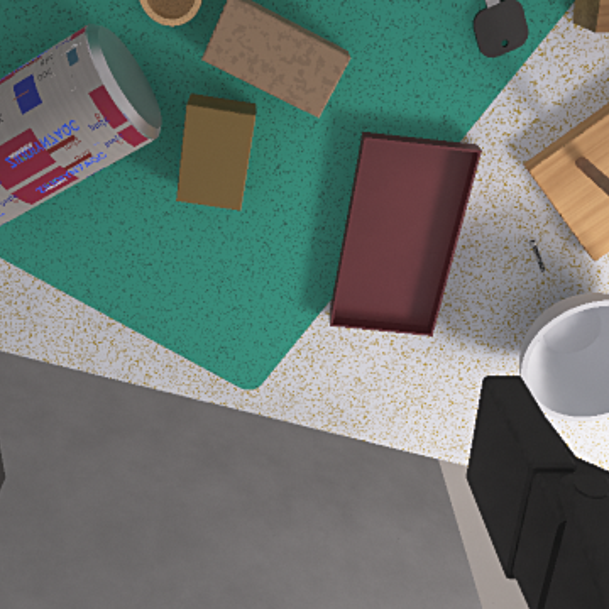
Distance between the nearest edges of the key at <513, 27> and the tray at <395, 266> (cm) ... 5.0 cm
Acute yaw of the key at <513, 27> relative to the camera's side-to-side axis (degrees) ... 68 deg
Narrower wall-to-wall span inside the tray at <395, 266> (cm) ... 6.6 cm
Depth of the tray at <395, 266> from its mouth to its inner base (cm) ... 1.0 cm
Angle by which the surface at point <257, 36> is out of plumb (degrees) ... 90 deg
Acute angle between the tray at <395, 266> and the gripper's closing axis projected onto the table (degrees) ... 84 deg
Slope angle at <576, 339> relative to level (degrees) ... 0 deg
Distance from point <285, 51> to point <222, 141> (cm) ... 5.9 cm
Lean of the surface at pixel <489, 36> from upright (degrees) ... 90 deg
